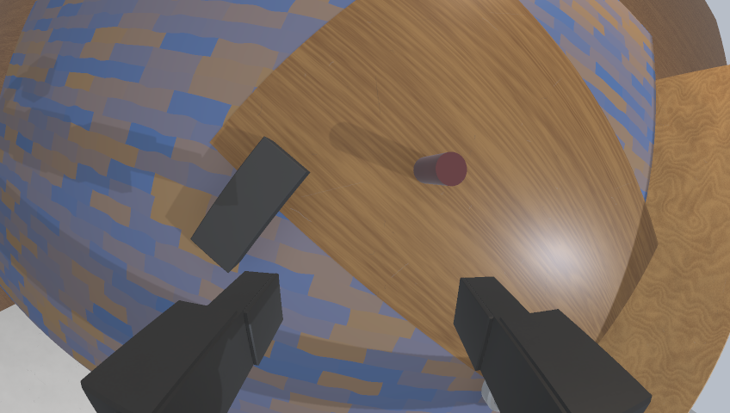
Operator: What is the distance between the box at x=249, y=203 and the spot at x=387, y=408, measured point to point?
Robot: 0.268 m.
Operator: What is the distance between the cylinder at x=441, y=169 and the spot at x=354, y=194, measured point to point?
Robot: 0.082 m.
Operator: What is the distance between the spot at x=154, y=234 and the spot at x=383, y=1, measured point to point?
Robot: 0.315 m.
Operator: What is the distance between the spot at x=649, y=355 and the spot at x=158, y=234, measured point to point?
Robot: 0.736 m.
Operator: Of the spot at x=387, y=408 and the box at x=249, y=203, which has the smaller depth?
Robot: The box at x=249, y=203.
Operator: What distance is the spot at x=154, y=234 from the camera at?
Robot: 0.225 m.
Operator: depth from camera for the cylinder at x=441, y=169
Robot: 0.185 m.
Operator: i need the depth for the spot at x=354, y=194
Robot: 0.239 m.
